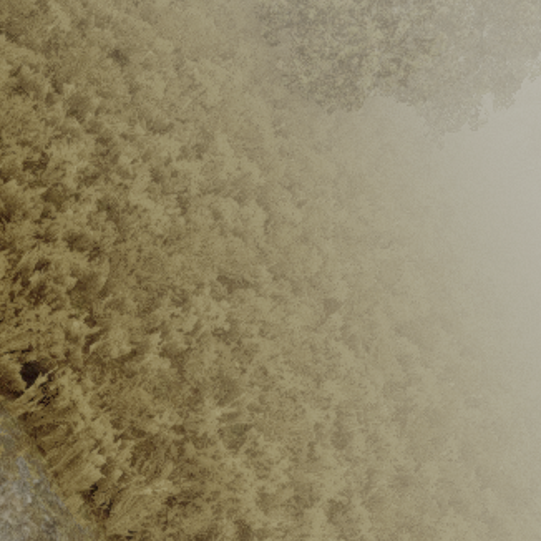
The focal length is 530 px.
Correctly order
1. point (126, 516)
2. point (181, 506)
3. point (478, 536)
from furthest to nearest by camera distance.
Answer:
point (478, 536) > point (181, 506) > point (126, 516)

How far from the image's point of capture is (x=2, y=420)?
405 cm

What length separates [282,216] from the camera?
9.79 metres

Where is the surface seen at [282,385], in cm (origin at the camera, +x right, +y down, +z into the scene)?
(13, 142, 686)

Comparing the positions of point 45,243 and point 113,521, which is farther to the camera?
point 45,243

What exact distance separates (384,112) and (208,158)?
11.6 m

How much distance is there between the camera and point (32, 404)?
434 centimetres

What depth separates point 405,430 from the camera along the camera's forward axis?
359 inches

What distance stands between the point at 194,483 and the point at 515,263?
75.1 feet

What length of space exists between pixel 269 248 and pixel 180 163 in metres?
2.02

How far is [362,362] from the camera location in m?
9.02

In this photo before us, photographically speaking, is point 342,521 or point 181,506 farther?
point 342,521

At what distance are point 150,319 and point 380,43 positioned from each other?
7.90 m

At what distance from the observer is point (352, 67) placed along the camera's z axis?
35.5 ft

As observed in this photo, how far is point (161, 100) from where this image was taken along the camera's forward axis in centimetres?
769

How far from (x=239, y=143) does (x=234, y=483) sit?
508cm

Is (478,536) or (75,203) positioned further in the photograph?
(478,536)

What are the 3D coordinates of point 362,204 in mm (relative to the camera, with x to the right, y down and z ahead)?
(2035, -1521, 12004)

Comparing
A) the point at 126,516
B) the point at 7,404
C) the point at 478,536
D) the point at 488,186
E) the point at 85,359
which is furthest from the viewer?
the point at 488,186

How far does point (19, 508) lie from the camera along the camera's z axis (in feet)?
12.4

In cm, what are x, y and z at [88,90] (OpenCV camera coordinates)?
(-227, -225, 631)

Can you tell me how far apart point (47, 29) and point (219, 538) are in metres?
6.21

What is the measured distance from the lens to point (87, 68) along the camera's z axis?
20.5ft
